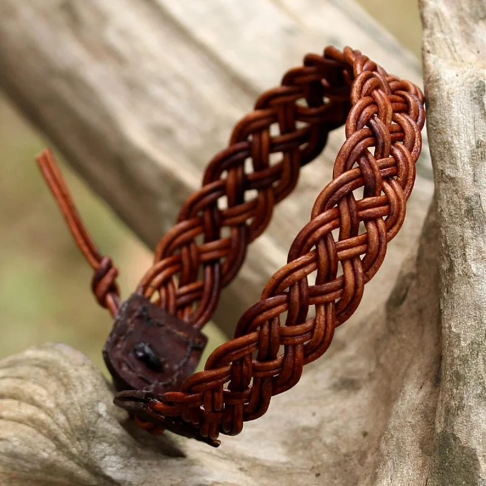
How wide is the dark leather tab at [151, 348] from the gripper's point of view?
16 mm
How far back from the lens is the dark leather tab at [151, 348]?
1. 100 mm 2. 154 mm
2
